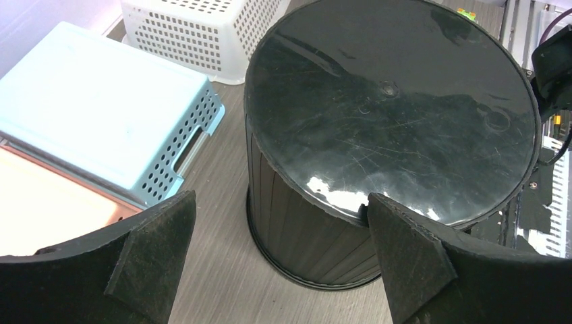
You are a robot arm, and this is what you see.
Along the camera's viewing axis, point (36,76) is 41 centimetres out.
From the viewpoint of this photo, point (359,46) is 19 centimetres away.
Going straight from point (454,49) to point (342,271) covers 19 centimetres.
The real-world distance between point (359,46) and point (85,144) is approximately 36 centimetres.
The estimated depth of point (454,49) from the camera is 19 centimetres.
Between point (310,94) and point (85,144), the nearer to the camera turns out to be point (310,94).
